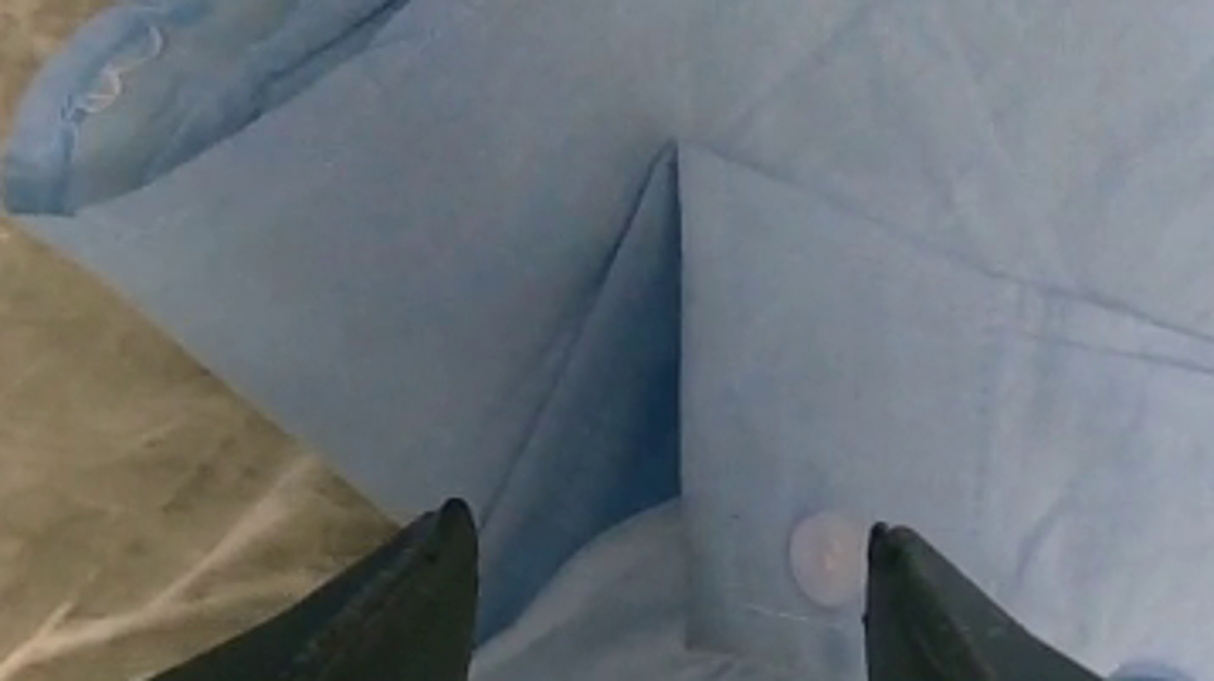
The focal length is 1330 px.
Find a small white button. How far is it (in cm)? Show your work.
Position in the image: (825, 557)
Edges: (827, 513), (827, 608)
Apparent span = 608 - 513 = 95 px
True span ~ 1.5 cm
Depth = focal length * true span / apparent span = 1330 * 1.5 / 95 = 21.0 cm
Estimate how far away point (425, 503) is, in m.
0.18
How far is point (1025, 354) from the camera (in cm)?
20.9
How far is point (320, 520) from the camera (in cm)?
17.8
